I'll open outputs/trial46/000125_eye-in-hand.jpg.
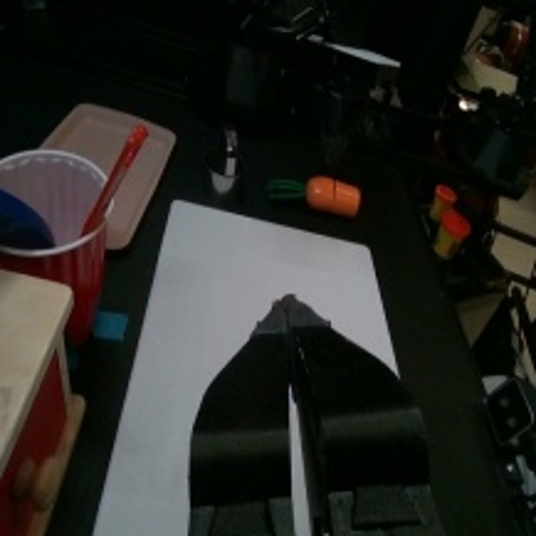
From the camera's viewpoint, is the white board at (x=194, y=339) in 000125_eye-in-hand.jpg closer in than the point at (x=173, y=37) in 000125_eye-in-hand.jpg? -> yes
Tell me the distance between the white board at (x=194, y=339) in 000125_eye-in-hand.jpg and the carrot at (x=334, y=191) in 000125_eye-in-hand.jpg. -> 0.260 metres
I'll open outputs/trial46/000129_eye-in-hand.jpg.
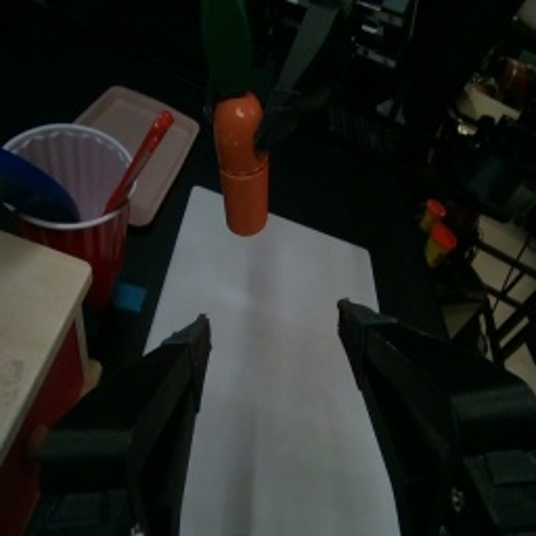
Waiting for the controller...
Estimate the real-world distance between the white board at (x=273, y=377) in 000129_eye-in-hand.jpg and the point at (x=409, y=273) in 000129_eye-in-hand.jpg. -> 0.273 metres
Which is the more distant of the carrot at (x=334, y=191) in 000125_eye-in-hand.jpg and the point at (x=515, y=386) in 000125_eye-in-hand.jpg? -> the carrot at (x=334, y=191) in 000125_eye-in-hand.jpg
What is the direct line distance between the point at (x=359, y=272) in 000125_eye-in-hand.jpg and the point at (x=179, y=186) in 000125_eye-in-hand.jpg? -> 0.247 metres
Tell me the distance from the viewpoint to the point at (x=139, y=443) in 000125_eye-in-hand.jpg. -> 0.312 metres
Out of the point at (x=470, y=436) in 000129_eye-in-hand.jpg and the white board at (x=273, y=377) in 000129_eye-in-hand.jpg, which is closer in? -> the point at (x=470, y=436) in 000129_eye-in-hand.jpg
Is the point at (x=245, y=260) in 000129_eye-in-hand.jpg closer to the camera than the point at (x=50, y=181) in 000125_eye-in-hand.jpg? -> no
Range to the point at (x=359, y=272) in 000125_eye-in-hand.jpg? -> 0.493 metres
